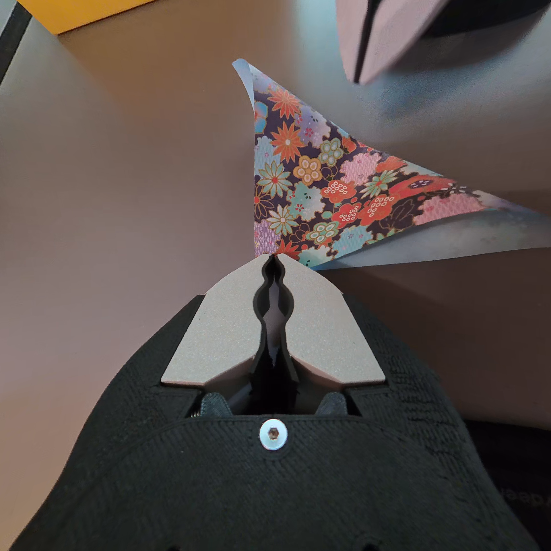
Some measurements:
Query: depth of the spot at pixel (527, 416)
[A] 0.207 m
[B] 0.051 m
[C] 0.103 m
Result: [C]
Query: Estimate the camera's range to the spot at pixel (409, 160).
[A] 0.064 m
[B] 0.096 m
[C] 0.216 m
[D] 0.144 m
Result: [D]
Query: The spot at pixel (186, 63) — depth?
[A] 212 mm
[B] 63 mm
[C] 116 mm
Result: [A]
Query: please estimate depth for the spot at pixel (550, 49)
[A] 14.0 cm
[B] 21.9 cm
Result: [A]
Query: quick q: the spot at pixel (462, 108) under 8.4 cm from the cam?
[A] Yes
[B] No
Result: [B]
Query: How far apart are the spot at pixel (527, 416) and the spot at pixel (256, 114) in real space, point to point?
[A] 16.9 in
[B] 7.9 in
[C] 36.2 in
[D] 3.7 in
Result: [B]
